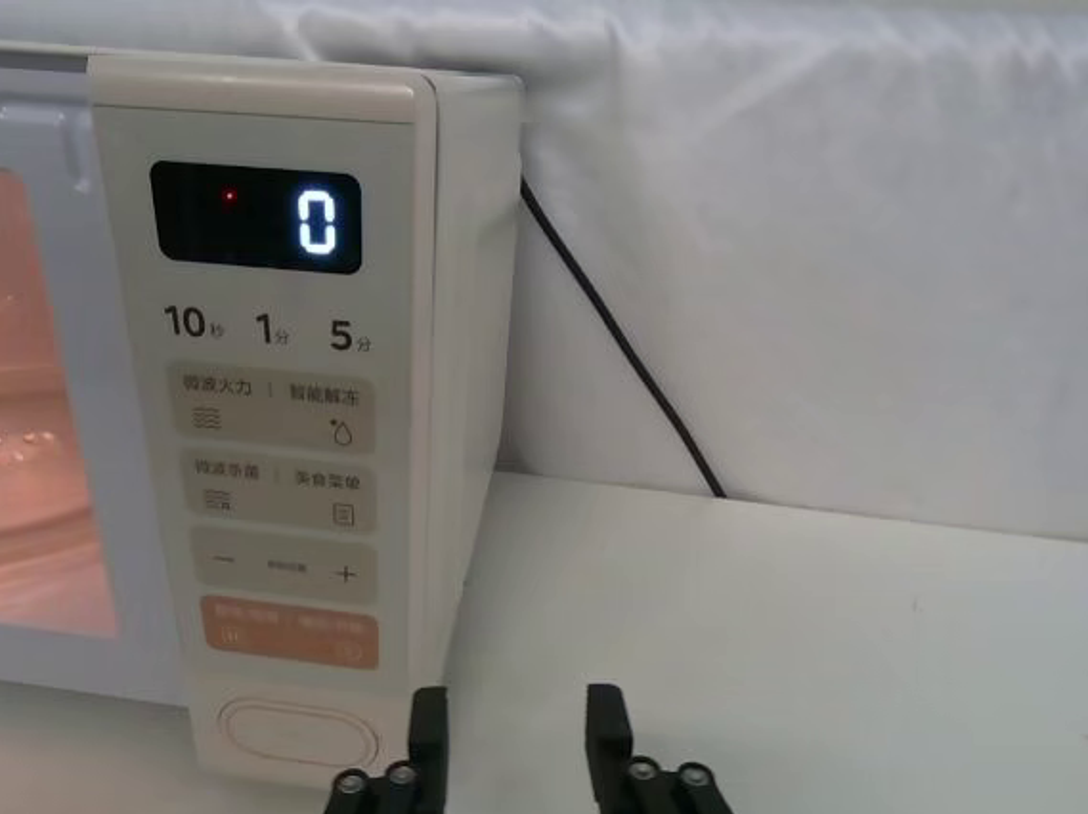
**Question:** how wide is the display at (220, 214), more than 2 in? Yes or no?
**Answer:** no

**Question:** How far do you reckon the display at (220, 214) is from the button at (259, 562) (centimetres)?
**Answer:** Estimated: 10.3 cm.

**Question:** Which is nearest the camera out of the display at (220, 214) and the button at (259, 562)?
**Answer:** the display

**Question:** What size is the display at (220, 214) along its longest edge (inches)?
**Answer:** It measures roughly 2.0 in.

